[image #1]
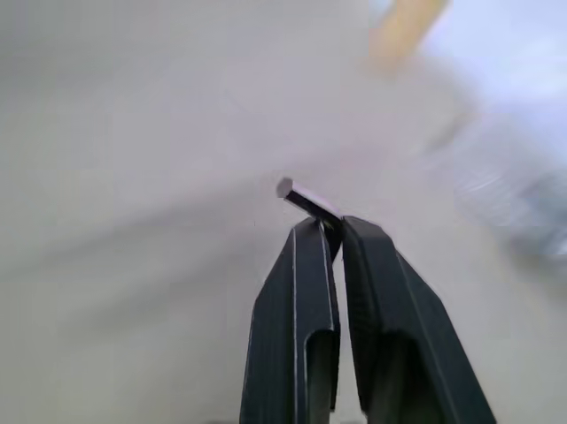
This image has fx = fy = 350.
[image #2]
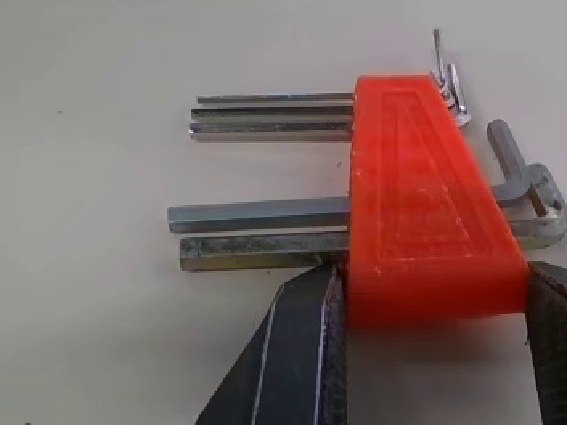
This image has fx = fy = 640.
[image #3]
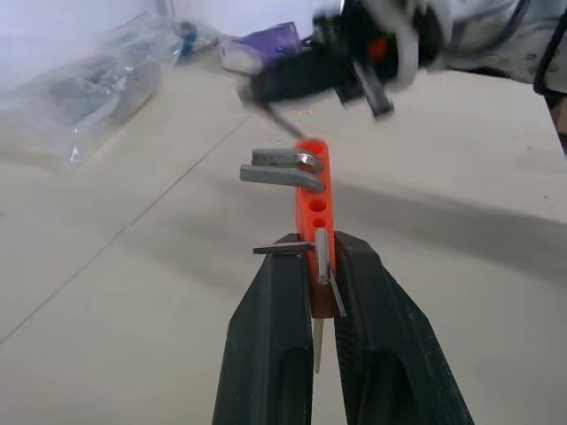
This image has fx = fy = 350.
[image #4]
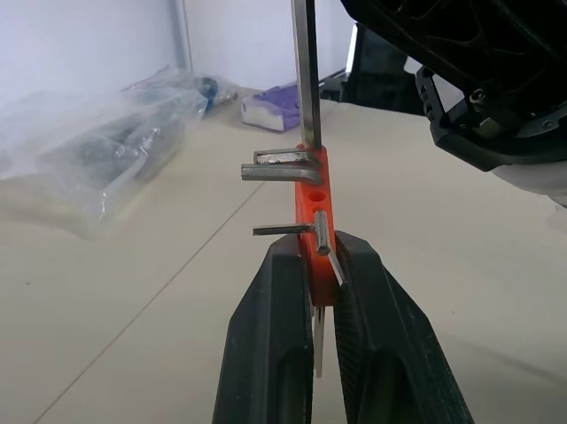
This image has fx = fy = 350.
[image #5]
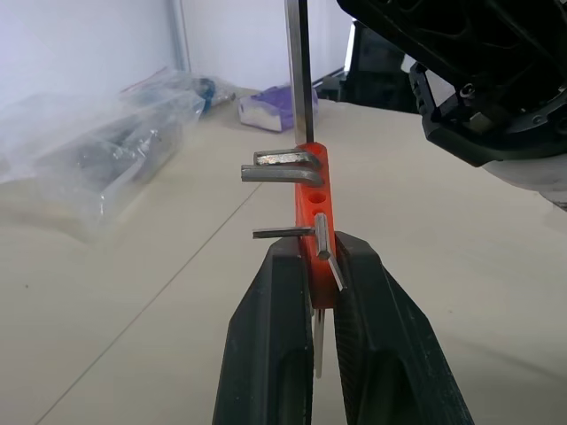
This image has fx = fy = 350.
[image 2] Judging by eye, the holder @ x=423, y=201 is 0.104 metres from the camera.
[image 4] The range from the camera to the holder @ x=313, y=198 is 0.093 metres.
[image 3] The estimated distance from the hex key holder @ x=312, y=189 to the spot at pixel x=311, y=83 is 0.138 metres.
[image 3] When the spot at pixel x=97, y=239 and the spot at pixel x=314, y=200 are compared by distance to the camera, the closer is the spot at pixel x=314, y=200.
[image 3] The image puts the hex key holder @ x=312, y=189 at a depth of 0.094 metres.
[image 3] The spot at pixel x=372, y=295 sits 0.068 metres from the camera.
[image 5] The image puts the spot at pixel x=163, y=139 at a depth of 0.465 metres.
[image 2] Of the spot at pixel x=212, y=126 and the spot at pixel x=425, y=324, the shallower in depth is the spot at pixel x=425, y=324.
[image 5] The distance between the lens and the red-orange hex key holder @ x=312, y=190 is 0.087 metres.
